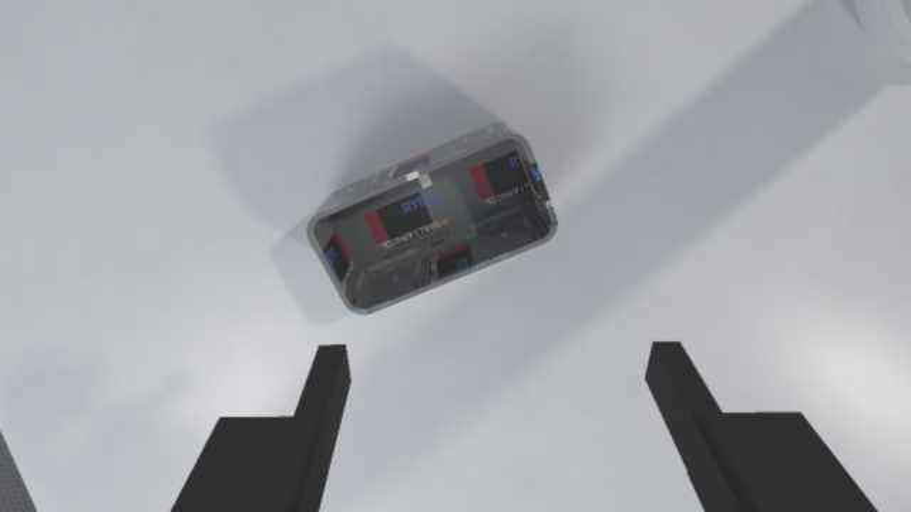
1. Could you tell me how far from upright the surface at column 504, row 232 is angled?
1°
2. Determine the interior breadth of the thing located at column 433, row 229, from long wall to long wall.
0.045 metres
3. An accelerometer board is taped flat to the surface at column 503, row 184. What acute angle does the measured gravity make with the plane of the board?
90°
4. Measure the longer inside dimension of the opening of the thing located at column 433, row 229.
0.094 metres
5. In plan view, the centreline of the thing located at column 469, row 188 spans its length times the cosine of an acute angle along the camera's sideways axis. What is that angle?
23°
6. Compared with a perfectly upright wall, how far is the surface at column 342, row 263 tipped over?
0°
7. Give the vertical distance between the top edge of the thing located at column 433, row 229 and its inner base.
0.038 metres
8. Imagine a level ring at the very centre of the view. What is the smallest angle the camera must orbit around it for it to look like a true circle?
20°
